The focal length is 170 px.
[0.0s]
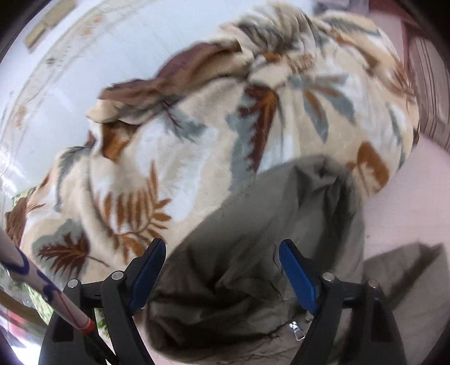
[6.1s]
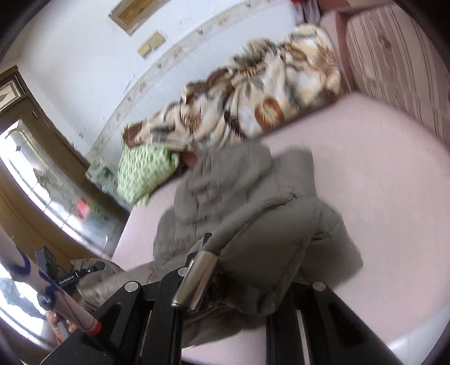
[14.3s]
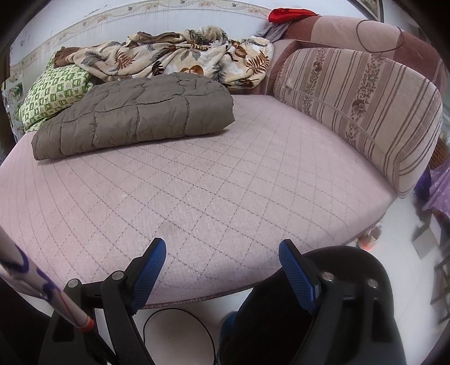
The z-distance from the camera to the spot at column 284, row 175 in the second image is 336 mm.
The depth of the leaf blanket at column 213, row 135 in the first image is 190 mm.
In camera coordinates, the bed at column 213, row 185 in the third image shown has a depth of 251 mm.
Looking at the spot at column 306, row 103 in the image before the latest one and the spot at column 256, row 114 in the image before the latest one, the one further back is the spot at column 256, row 114 in the image before the latest one.
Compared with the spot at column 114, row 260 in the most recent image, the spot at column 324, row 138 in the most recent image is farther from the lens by 267 mm.
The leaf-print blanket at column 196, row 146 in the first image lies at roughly 195 mm from the camera.
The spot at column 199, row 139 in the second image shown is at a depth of 699 mm.
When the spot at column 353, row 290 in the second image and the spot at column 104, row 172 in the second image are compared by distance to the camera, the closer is the spot at column 353, row 290 in the second image.
